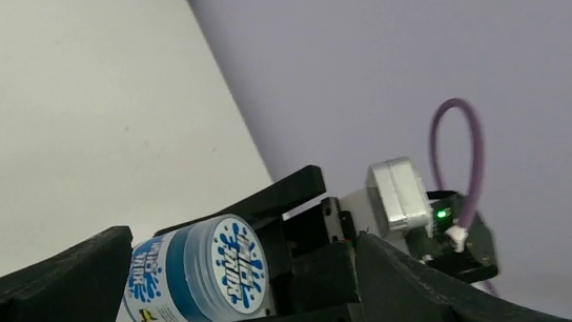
The blue jar is positioned to the gripper's left.
Along the tool axis, the blue jar sits beyond the tool tip by 1.1 inches.
